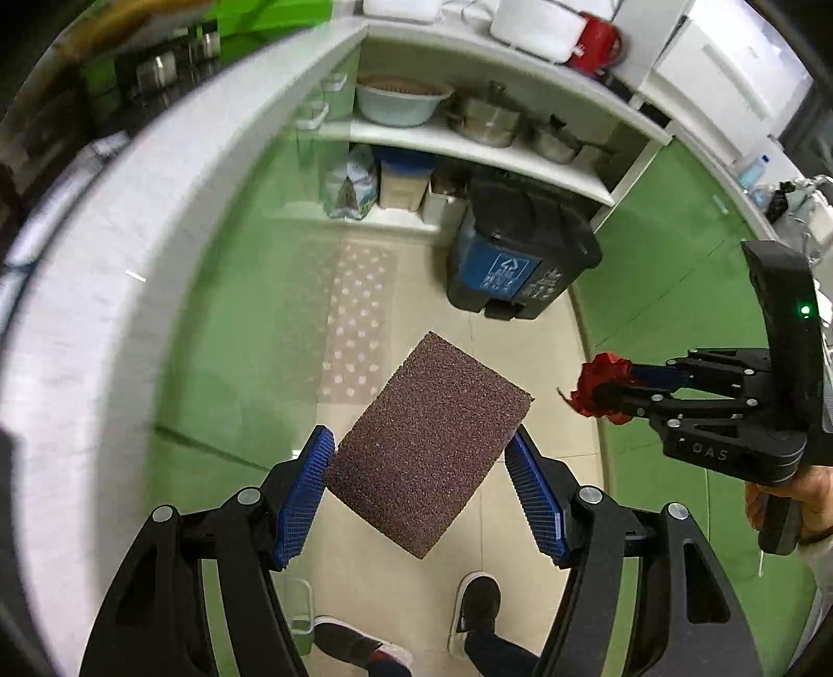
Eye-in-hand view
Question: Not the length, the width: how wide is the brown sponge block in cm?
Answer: 4.7cm

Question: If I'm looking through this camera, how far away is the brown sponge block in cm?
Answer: 10.4cm

